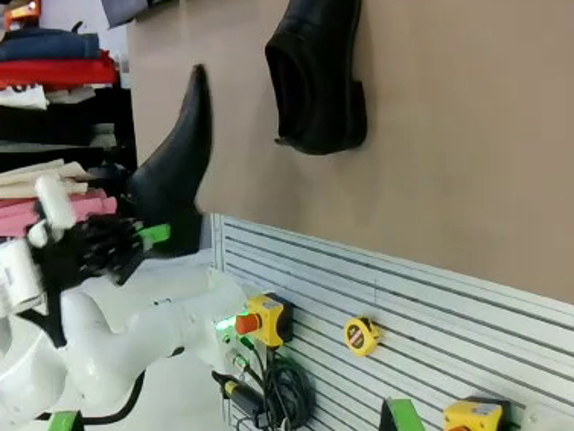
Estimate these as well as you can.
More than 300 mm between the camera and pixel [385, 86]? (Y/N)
Y.
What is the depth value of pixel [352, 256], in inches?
It's roughly 34.5 in from the lens.
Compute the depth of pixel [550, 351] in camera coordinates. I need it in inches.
Looks like 23.4 in.
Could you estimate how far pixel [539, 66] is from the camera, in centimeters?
Estimated at 43.0 cm.
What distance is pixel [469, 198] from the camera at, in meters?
I'd estimate 0.517 m.
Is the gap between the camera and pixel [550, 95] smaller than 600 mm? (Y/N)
Y.
